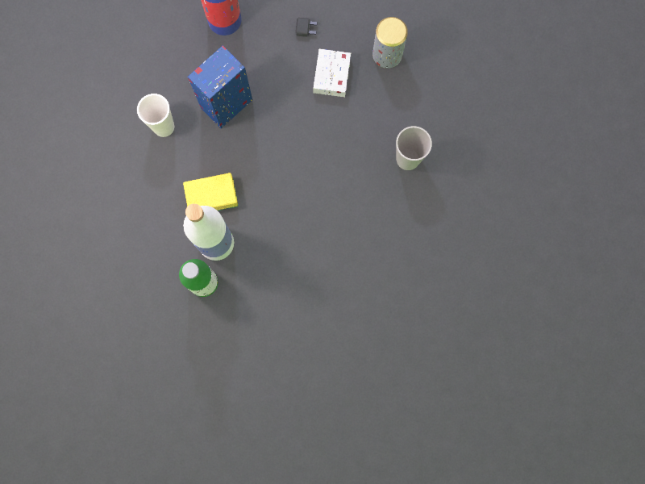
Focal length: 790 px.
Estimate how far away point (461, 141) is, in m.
1.730
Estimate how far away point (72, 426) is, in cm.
161.7
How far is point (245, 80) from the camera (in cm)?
162.2
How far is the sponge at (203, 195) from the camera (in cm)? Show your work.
Actual size ≈ 10.3 cm
Opposite edges: (186, 199), (235, 189)
Apparent size = √((235 - 186)² + (199 - 189)²) = 50 px
Depth = focal length · actual size / apparent size = 790 · 10.3 / 50 = 162.7 cm
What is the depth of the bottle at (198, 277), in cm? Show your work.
Actual size ≈ 5.8 cm
Opposite edges: (188, 288), (209, 267)
Apparent size = √((209 - 188)² + (288 - 267)²) = 30 px
Depth = focal length · actual size / apparent size = 790 · 5.8 / 30 = 152.7 cm
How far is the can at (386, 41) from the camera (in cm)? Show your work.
Actual size ≈ 6.3 cm
Opposite edges: (375, 39), (404, 46)
Apparent size = √((404 - 375)² + (46 - 39)²) = 30 px
Depth = focal length · actual size / apparent size = 790 · 6.3 / 30 = 165.9 cm
